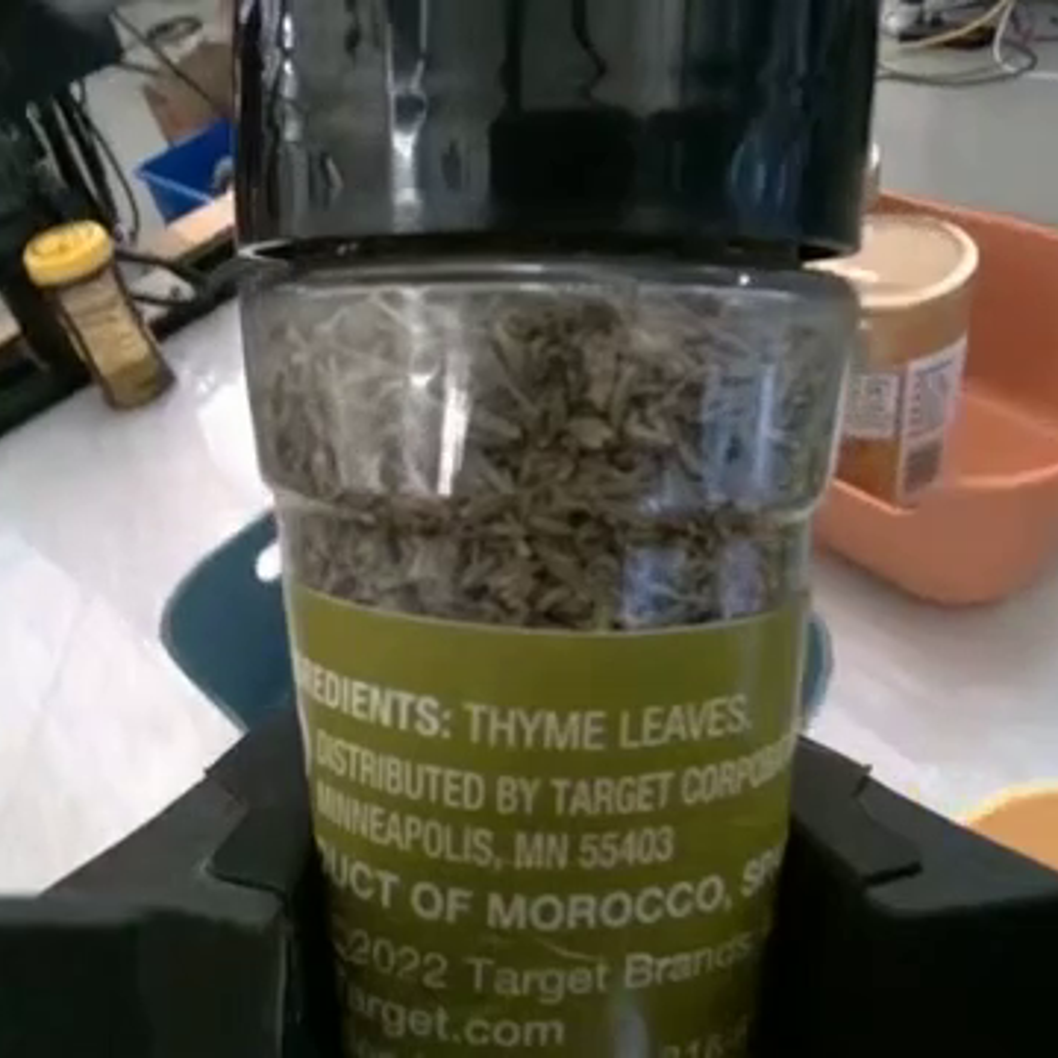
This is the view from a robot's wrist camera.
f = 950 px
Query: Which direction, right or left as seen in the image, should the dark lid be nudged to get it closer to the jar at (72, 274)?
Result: Left
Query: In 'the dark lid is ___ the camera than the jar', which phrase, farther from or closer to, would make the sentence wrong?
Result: Farther from
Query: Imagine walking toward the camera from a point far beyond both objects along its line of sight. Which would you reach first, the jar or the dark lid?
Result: The jar
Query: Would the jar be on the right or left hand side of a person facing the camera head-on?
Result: Right
